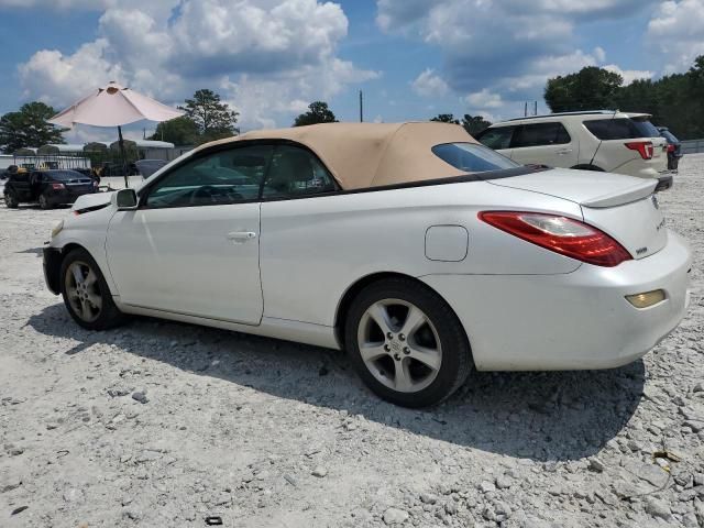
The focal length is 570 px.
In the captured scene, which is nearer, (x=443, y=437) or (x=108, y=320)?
(x=443, y=437)

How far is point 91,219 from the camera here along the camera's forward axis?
15.3 ft

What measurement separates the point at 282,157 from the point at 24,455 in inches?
85.5

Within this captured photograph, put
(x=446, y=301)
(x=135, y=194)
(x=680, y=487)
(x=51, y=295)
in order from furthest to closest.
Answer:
(x=51, y=295) → (x=135, y=194) → (x=446, y=301) → (x=680, y=487)

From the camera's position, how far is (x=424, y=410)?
3074mm

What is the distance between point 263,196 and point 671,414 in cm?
259

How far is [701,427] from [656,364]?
74cm

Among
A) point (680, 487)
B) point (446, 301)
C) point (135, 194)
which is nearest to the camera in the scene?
point (680, 487)

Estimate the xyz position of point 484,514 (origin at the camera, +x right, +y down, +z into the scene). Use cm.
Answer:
(53, 100, 229)

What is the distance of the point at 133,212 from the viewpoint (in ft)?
14.2

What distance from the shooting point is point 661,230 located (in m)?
3.09

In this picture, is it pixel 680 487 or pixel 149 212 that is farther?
pixel 149 212

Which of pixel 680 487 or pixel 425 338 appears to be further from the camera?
pixel 425 338

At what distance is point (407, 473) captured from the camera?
8.47 ft

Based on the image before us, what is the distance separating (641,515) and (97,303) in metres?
4.09

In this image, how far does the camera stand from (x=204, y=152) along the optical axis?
400 cm

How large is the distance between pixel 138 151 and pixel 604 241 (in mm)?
66159

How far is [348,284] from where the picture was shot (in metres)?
3.13

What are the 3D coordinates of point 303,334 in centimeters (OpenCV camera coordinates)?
(-29, 43, 344)

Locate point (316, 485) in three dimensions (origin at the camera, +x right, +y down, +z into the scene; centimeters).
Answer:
(-16, 98, 254)

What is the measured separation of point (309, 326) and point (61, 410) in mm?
1562

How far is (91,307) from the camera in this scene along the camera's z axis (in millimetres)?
4746

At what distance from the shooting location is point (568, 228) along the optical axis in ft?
8.49
